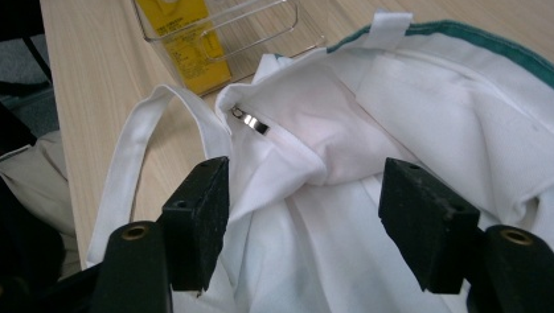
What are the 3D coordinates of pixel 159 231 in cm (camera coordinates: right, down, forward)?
(-2.7, 1.7, 6.5)

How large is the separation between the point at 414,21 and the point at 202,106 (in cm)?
23.4

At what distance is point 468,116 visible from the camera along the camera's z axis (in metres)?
0.194

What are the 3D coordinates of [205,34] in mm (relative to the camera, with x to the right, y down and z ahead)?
(-55, -94, 222)

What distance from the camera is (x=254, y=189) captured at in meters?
0.194

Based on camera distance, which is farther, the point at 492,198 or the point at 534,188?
the point at 492,198

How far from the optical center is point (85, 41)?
33.5 centimetres

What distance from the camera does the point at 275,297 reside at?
0.177 metres

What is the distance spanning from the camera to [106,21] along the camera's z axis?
1.137ft

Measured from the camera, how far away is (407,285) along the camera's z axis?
189 mm

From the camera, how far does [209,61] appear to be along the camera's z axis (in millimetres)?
244

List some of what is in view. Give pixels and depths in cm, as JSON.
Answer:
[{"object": "green hem", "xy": [475, 37], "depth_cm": 18.3}, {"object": "small metal clasp", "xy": [253, 123], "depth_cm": 22.7}]

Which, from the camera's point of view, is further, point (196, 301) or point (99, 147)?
point (99, 147)

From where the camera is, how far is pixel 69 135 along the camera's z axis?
11.00 inches

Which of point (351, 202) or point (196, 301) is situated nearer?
point (196, 301)

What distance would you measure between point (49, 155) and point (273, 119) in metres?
0.344

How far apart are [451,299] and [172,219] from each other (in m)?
0.194

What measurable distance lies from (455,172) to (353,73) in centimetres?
10.4
